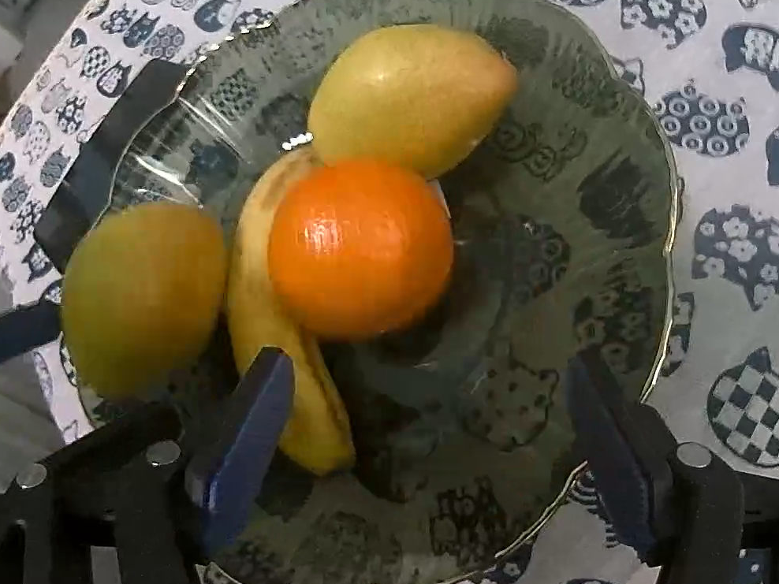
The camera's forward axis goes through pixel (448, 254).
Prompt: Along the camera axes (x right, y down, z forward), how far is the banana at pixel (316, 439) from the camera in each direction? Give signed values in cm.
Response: -3.9, 7.0, 15.5

